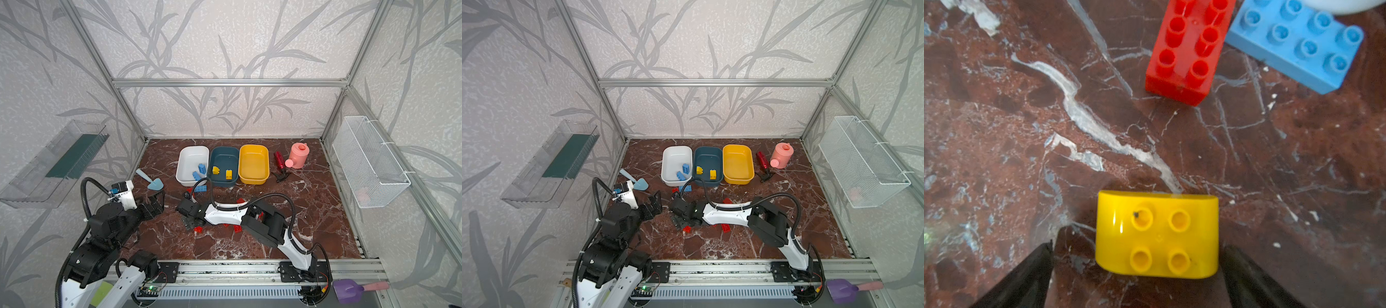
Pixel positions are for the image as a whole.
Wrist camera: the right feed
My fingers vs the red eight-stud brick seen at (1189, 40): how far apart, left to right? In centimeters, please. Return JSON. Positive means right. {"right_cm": 2.8}
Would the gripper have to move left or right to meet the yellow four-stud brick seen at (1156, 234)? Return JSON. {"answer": "right"}
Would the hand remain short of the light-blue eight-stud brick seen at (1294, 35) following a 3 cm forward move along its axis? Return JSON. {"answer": true}
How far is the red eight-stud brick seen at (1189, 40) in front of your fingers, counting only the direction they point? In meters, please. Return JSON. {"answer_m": 0.042}
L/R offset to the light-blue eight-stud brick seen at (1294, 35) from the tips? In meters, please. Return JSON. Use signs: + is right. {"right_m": 0.088}
